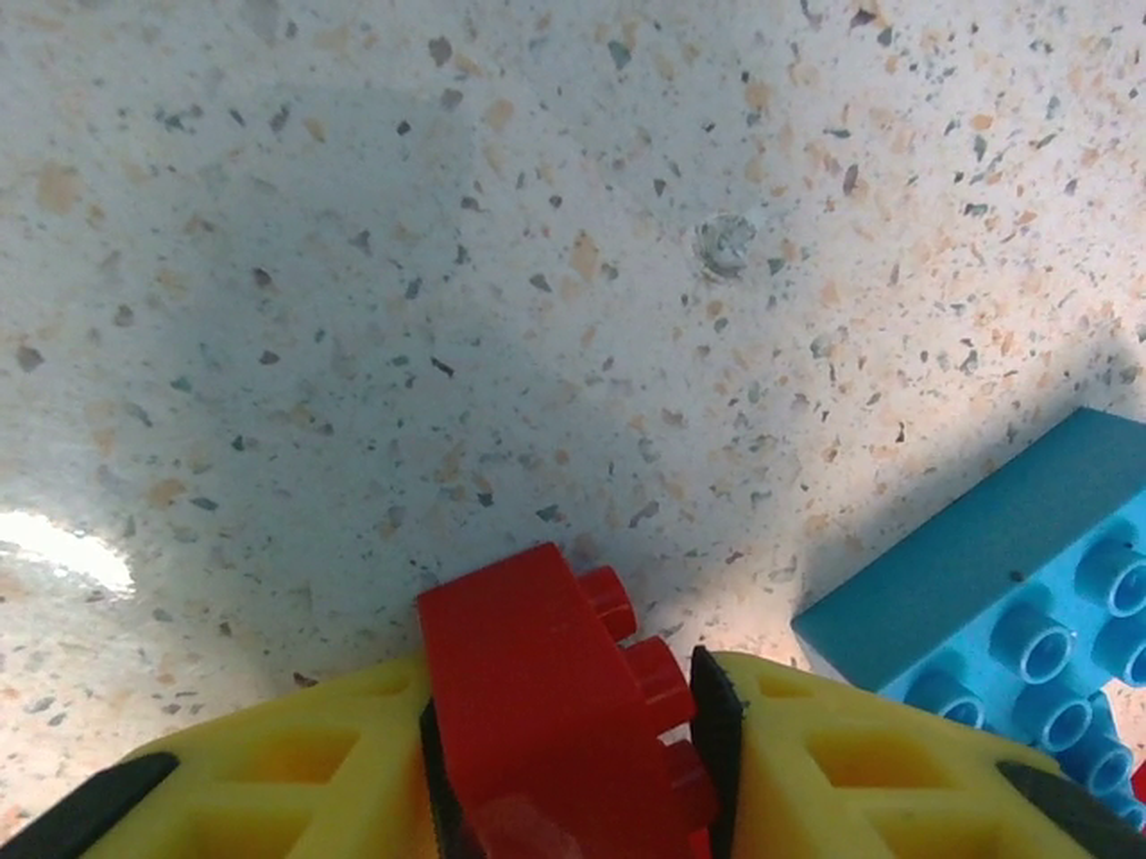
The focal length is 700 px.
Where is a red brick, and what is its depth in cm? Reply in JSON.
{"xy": [538, 680], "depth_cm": 6.8}
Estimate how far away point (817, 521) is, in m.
0.106
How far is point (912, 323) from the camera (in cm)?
10.0
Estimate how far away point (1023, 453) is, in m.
0.115
